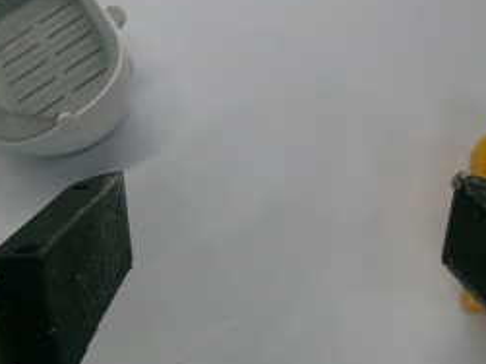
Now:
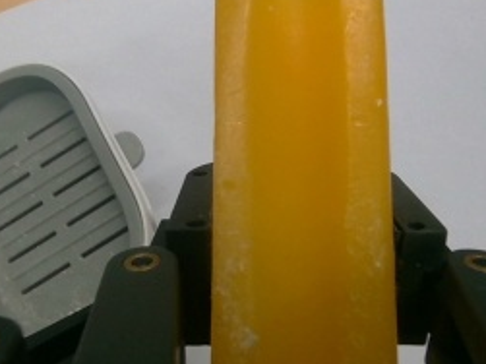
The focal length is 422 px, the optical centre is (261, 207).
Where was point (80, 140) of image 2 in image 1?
[79, 16]
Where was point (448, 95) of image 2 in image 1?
[390, 12]
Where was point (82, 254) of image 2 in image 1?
[73, 89]
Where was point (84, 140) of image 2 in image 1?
[82, 15]
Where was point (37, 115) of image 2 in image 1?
[48, 6]
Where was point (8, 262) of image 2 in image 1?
[17, 103]
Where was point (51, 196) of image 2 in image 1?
[53, 55]
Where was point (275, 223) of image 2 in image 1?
out of view
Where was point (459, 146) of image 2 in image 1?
[401, 44]
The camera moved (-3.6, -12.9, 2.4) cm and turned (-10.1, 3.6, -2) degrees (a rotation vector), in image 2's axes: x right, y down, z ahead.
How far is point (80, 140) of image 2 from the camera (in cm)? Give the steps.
Match in image 1: (79, 16)
Lens distortion: small
With the camera's turn undone = (79, 16) rotated by (10.1, -3.6, 2) degrees = (34, -99)
Shift in y = -99 - 140 = -239 px
Pixels from centre = -99 - 207 = -306 px
Depth = (focal length × move down - pixels from centre × move ahead) / shift = (422 × (-12.9) - (-306) × 2.4) / (-239) = (-5443.8 - (-734.4)) / (-239) = -4709.4 / (-239) = 19.7 cm
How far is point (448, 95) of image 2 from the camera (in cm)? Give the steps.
Match in image 1: (390, 12)
Lens distortion: small
With the camera's turn undone = (390, 12) rotated by (10.1, -3.6, 2) degrees = (382, -78)
Shift in y = -78 - 95 = -173 px
Pixels from centre = -78 - 207 = -285 px
Depth = (focal length × move down - pixels from centre × move ahead) / shift = (422 × (-12.9) - (-285) × 2.4) / (-173) = (-5443.8 - (-684)) / (-173) = -4759.8 / (-173) = 27.5 cm
